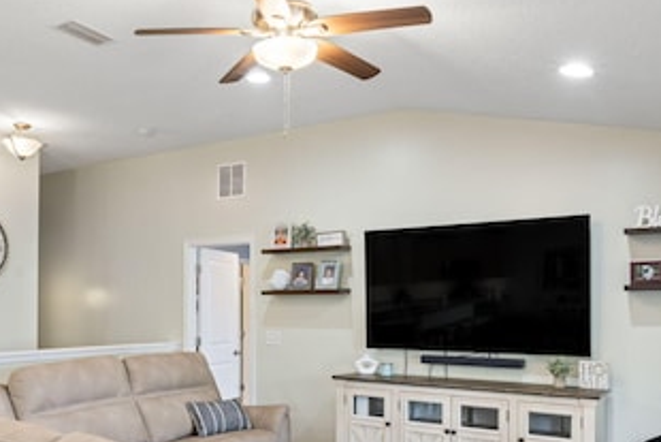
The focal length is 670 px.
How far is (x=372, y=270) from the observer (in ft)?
17.7

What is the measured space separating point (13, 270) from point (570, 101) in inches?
186

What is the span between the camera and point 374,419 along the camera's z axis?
4813 mm

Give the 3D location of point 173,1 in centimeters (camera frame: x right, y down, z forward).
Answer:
(-75, -102, 330)

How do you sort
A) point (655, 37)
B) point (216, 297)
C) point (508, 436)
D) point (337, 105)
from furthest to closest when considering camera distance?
point (216, 297) > point (337, 105) > point (508, 436) > point (655, 37)

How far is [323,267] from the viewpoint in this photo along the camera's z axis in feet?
18.8

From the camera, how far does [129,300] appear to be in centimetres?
675

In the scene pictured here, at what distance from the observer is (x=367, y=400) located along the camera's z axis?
16.1ft

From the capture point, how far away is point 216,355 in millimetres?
6648

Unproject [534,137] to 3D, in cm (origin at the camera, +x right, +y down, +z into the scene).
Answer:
(141, -55, 493)

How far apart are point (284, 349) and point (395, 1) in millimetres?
3496

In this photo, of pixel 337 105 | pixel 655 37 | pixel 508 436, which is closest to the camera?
pixel 655 37

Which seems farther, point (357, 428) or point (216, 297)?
point (216, 297)

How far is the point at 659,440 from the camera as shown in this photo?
407 cm

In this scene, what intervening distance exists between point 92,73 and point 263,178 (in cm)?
208

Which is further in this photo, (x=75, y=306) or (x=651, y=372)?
(x=75, y=306)

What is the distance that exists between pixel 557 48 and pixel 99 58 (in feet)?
8.38

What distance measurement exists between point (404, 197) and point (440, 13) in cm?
233

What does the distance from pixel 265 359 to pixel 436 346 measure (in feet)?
5.52

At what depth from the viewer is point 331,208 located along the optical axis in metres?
5.76

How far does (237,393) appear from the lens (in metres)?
7.06

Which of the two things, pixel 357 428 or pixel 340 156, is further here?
pixel 340 156

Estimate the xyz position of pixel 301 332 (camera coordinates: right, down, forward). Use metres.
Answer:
(-0.26, 0.98, 5.81)
